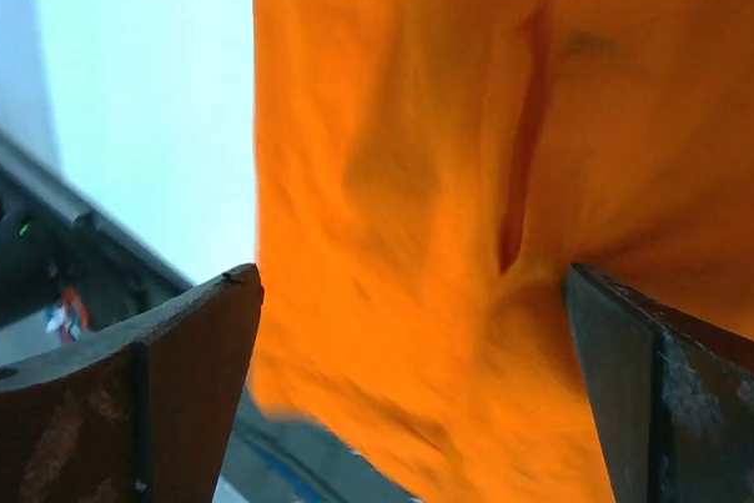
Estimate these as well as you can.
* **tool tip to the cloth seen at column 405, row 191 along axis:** 0.9 inches
